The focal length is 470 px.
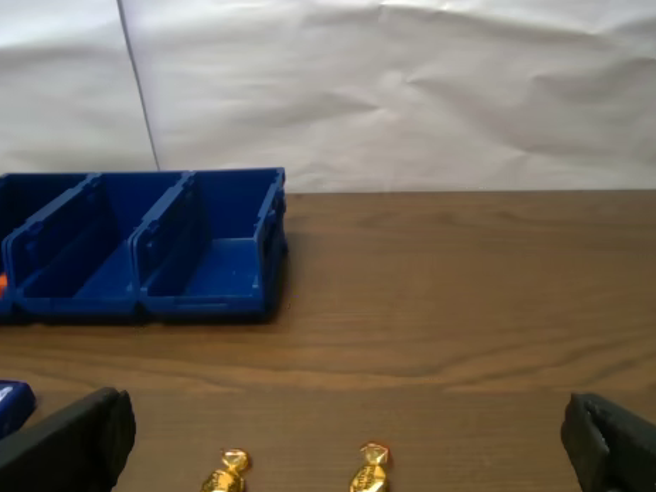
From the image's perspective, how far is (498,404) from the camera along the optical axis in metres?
0.305

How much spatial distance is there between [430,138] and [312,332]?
1.036 feet

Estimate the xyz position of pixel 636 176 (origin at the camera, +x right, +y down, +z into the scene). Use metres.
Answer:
(0.408, -0.092, 0.588)

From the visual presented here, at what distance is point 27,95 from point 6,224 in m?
0.197

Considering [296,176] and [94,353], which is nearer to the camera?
[94,353]

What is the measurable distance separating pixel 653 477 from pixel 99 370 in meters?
0.368

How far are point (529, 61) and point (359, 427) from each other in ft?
1.488

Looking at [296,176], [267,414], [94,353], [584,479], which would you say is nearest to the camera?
[584,479]

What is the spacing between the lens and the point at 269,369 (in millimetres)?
348

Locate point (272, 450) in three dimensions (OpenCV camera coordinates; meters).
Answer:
(-0.034, 0.126, 0.287)

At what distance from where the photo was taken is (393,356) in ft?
1.155

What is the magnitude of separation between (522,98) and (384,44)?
17.8 cm

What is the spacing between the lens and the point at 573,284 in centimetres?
41.9

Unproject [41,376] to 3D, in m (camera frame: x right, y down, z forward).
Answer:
(-0.213, 0.097, 0.355)

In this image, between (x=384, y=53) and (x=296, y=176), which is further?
(x=296, y=176)

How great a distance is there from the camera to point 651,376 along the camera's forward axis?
318 millimetres

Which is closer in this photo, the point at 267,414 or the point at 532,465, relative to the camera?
the point at 532,465

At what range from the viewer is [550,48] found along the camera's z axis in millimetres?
516

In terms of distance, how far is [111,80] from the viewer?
56.6 cm

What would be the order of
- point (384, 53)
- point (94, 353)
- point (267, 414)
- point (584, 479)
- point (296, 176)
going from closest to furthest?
point (584, 479) < point (267, 414) < point (94, 353) < point (384, 53) < point (296, 176)

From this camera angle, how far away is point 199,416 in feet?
1.029

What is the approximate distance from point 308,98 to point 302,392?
1.191ft

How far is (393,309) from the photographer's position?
40.3 cm
